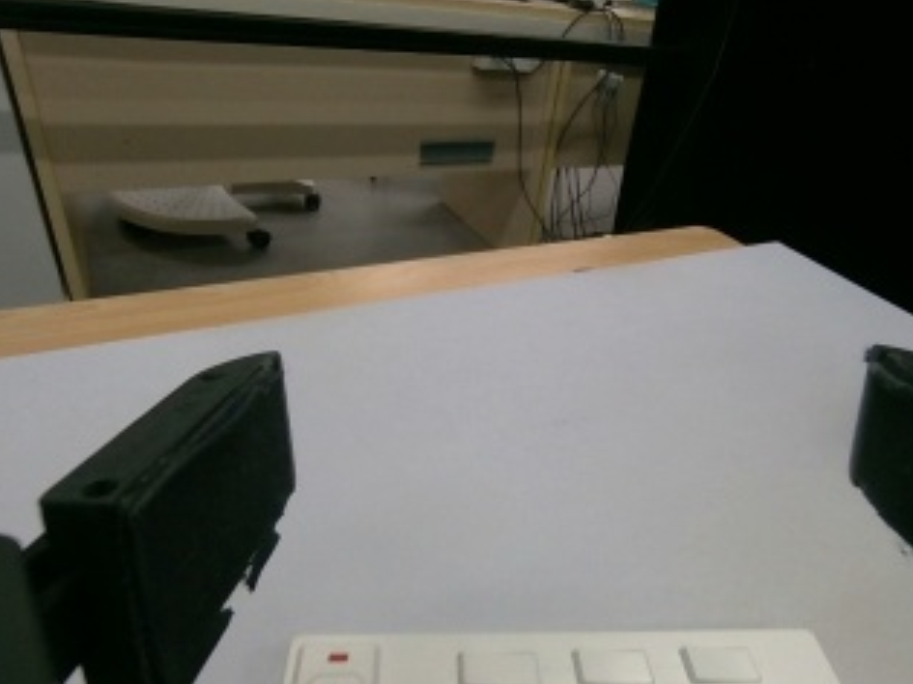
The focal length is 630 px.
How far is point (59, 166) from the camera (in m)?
1.207
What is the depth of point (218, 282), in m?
1.596
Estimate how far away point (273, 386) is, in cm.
8.6
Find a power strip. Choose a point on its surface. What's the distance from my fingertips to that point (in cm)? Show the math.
Where the fingertips would meet: at (558, 381), depth ≈ 11.4 cm
Power strip: at (757, 656), depth ≈ 25.2 cm
Ahead = object depth − fingertip depth = 25.2 − 11.4 = 13.8 cm
Right of the fingertips ≈ 9.2 cm
Down from the fingertips ≈ 12.0 cm
Straight-line distance = √(ahead² + right² + down²) = √(13.8² + 9.2² + 12.0²) = 20.5 cm
